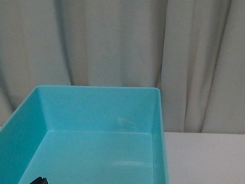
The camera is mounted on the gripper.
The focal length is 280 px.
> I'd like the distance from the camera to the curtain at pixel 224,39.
48.5 centimeters.
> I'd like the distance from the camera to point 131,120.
56.4 centimeters.
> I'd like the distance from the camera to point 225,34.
48.0 centimeters.
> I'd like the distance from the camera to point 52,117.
57.7 centimeters.
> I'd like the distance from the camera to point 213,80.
52.3 centimeters.
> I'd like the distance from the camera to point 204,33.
49.0 centimeters.
